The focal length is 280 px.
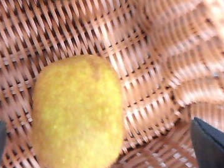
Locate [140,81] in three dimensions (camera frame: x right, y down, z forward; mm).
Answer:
(20, -2, 205)

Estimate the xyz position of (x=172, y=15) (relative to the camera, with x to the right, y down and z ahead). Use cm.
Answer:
(3.8, -4.3, 17.5)

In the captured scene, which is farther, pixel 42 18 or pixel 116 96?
pixel 42 18

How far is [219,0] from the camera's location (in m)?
0.15

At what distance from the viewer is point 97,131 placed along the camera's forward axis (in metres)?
0.15

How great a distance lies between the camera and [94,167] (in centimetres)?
15.6

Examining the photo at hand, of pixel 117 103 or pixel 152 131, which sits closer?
pixel 117 103

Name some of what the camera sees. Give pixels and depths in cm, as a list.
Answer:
- yellow-brown fruit [78, 114]: 15.1 cm

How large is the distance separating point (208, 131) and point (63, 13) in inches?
5.17

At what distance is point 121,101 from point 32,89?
2.61 inches

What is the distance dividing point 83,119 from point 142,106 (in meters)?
0.07

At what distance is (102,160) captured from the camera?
157mm

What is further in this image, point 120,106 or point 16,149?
point 16,149

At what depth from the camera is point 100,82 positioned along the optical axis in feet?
0.51

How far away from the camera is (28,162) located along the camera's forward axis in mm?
196

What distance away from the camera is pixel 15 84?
19.2 cm

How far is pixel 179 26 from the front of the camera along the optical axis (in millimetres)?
175

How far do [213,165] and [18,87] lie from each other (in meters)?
0.14
